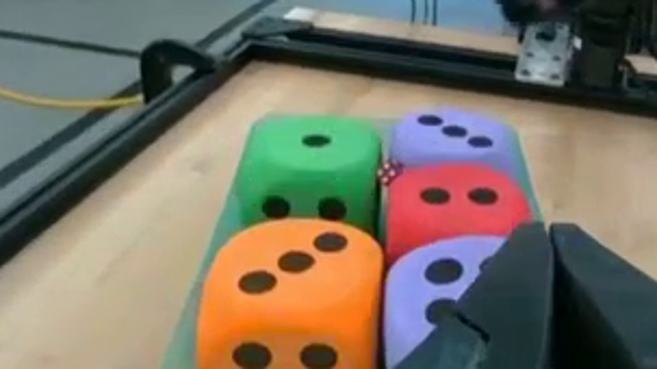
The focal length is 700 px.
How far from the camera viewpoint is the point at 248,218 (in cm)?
43.7

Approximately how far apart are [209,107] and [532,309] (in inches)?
24.46

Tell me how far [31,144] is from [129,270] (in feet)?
6.871

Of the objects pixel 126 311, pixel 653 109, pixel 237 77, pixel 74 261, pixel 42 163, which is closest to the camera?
pixel 126 311

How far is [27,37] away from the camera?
3149 millimetres

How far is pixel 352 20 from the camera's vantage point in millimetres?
874

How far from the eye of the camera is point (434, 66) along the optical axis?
0.728 meters

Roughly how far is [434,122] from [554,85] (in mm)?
265

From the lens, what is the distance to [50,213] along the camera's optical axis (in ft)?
1.726

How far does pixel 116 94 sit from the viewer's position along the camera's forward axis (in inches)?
107.06

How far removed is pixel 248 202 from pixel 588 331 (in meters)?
0.367

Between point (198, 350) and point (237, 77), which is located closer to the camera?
point (198, 350)

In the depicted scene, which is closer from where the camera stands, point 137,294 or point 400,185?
point 400,185

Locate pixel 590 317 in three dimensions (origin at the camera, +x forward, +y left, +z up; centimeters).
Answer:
(7.5, -2.9, -1.5)

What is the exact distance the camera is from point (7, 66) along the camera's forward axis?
2915 mm

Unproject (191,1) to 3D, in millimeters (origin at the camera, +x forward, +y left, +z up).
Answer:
(3583, 647, 902)

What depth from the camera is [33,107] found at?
8.593 feet

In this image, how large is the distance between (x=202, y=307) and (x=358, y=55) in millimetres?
459

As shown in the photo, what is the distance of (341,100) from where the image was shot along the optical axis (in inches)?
27.22

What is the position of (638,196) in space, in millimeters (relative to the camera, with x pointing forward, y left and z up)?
(536, -250, -11)

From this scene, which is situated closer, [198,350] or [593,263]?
[593,263]

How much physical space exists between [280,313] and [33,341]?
178 mm

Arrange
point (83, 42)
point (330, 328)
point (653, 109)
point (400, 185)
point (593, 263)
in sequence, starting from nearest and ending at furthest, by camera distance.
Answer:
point (593, 263) → point (330, 328) → point (400, 185) → point (653, 109) → point (83, 42)
